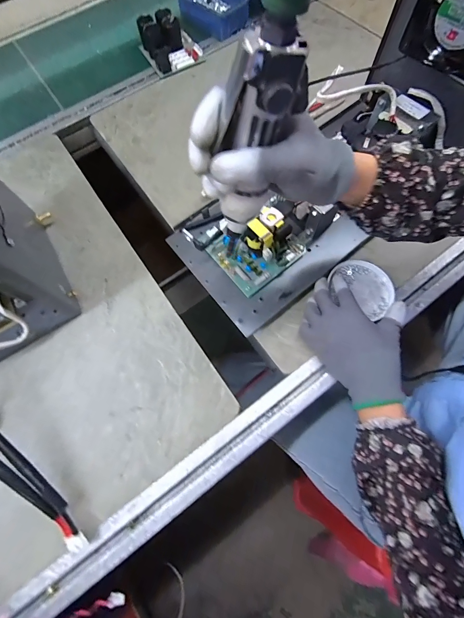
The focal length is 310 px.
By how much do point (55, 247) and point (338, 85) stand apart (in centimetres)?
51.9

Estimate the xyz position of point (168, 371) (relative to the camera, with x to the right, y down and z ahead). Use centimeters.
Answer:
(-8.6, 7.8, 41.5)

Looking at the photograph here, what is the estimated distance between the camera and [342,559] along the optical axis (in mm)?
887

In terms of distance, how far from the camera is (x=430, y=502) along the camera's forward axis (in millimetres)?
327

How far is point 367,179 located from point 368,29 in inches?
25.08

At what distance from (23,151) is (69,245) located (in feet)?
0.80

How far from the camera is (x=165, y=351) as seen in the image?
1.386ft

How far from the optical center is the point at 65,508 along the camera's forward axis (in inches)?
13.89

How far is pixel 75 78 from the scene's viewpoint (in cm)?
59.1

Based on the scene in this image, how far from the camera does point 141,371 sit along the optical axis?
41.5cm

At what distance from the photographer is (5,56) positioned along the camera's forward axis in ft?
2.02

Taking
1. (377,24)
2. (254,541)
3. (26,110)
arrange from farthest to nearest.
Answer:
(254,541)
(377,24)
(26,110)

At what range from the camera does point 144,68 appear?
1.914 ft

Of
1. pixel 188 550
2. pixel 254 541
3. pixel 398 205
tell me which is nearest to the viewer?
pixel 398 205

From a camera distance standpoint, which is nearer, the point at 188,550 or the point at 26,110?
the point at 26,110

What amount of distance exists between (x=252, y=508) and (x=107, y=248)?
835 millimetres

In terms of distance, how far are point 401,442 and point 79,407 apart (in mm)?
375

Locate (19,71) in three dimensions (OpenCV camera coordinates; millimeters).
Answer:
(-475, -531, 594)

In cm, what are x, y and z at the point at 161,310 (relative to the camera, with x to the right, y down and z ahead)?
(-10.3, -0.3, 43.4)

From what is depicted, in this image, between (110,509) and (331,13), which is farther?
(331,13)

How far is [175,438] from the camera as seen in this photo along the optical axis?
15.52 inches

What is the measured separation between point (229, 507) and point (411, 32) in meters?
1.07

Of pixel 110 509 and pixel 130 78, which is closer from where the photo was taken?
pixel 110 509
